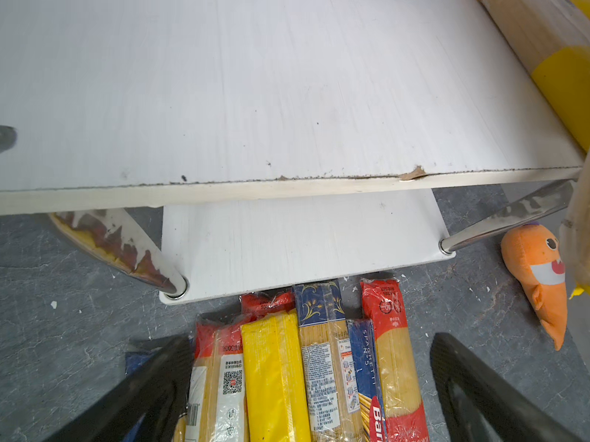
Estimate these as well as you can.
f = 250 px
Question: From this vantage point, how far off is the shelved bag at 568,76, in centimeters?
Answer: Approx. 16.8 centimeters

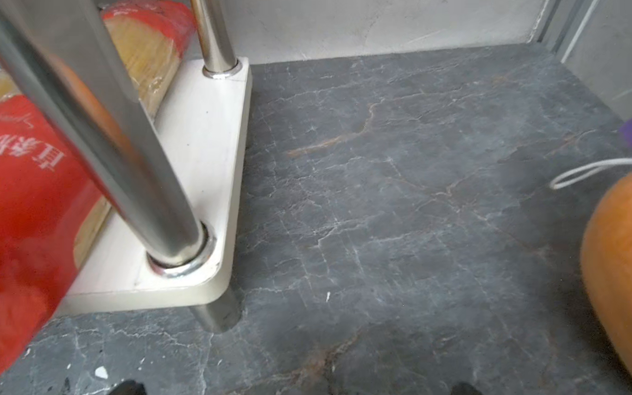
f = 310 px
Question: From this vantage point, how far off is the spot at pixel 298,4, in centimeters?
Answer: Approx. 38.8 centimeters

